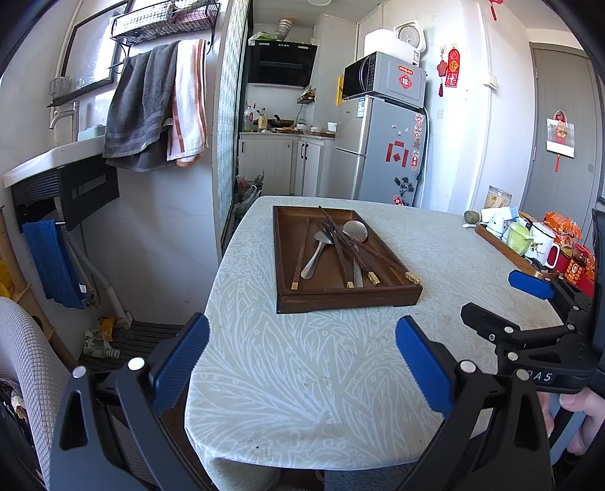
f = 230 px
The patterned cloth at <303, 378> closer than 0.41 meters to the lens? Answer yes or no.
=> yes
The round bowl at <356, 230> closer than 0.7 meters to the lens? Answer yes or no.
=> yes
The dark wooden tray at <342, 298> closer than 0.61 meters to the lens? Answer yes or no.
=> yes
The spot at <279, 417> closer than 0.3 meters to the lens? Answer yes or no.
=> yes
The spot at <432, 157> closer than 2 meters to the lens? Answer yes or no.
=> yes
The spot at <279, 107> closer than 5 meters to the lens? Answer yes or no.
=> yes
